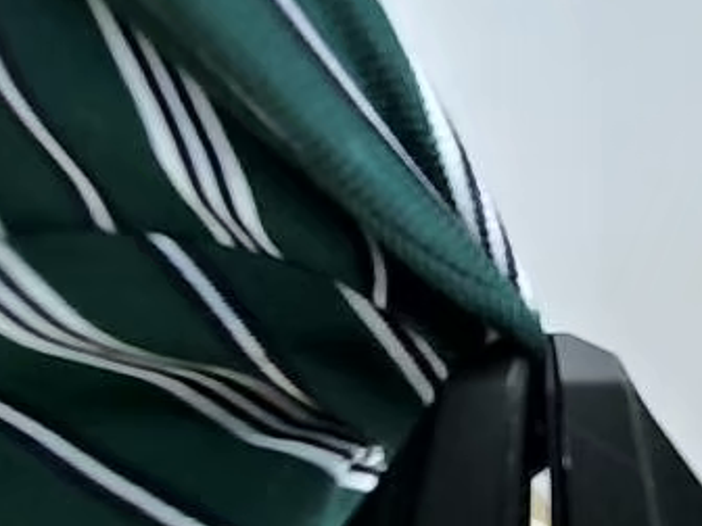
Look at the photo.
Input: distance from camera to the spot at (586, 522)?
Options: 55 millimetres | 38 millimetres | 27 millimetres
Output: 55 millimetres
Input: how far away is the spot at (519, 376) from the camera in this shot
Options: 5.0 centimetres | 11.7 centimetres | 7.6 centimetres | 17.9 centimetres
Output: 7.6 centimetres
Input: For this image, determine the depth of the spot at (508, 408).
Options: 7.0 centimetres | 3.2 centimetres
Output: 7.0 centimetres
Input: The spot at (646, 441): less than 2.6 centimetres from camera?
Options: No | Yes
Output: No
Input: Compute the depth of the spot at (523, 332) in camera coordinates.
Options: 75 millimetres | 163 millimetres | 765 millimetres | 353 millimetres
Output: 75 millimetres
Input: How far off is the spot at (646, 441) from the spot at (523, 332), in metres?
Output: 0.020 metres
